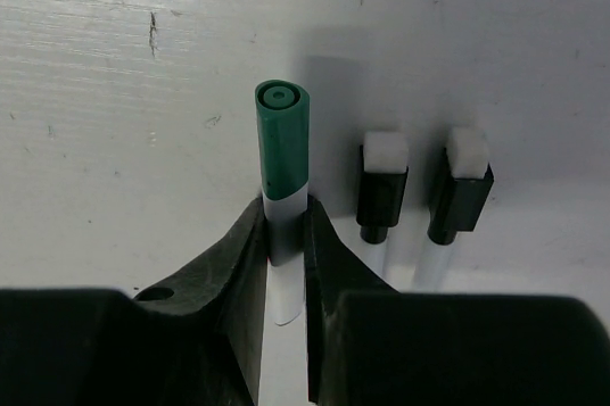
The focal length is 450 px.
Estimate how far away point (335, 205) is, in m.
0.146
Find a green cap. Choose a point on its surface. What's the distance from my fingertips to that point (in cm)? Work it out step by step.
Where the fingertips would meet: at (286, 210), depth ≈ 14.9 cm
Green cap: at (282, 100), depth ≈ 10.0 cm
Ahead = object depth − fingertip depth = 10.0 − 14.9 = -4.9 cm
Right of the fingertips ≈ 0.1 cm
Down from the fingertips ≈ -3.0 cm
Total distance = √(ahead² + right² + down²) = √((-4.9)² + 0.1² + (-3.0)²) = 5.7 cm
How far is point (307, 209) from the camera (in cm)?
13.2
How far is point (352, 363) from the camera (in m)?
0.033
